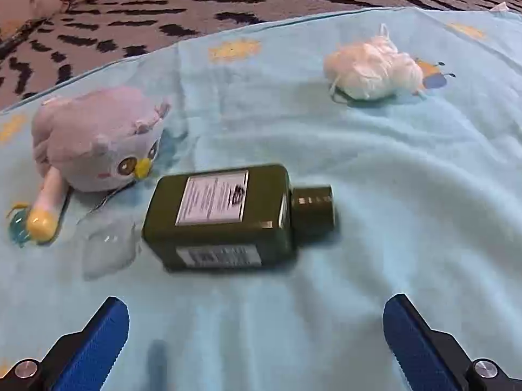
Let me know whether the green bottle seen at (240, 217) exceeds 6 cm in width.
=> no
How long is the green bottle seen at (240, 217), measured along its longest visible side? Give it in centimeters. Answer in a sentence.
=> It comes to about 8.2 cm.
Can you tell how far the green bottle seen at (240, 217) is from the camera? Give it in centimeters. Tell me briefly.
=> 13.2 cm, roughly.
